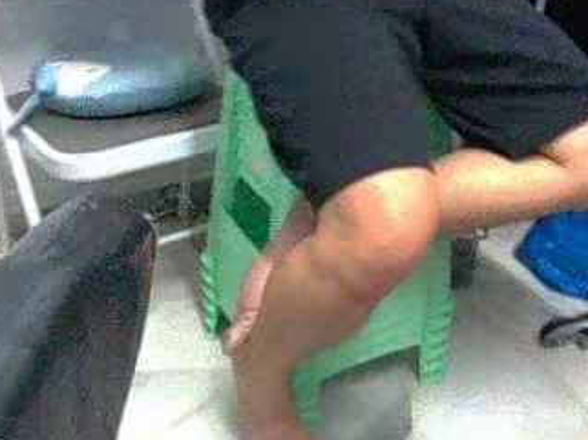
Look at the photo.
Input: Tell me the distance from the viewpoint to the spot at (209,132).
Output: roughly 113.0 cm
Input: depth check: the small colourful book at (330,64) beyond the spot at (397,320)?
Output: no small colourful book visible
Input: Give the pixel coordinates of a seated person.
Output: (358,28)
